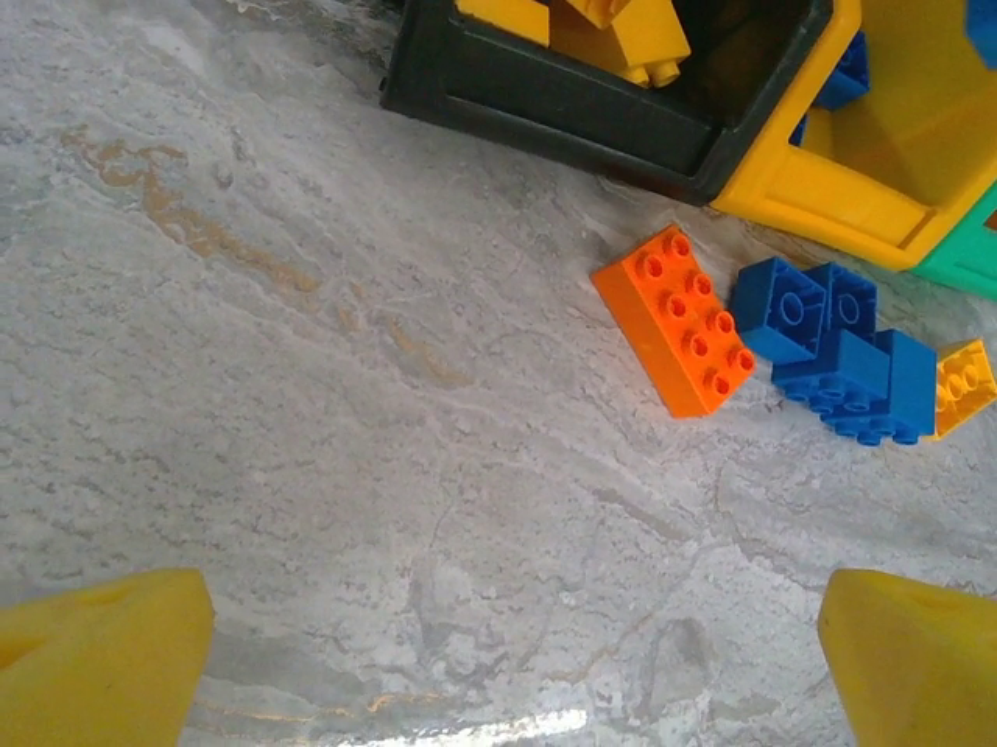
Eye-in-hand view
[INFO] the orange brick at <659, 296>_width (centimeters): 3.5
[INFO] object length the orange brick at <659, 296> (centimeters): 6.0
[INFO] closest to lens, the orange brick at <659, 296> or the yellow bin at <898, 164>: orange brick
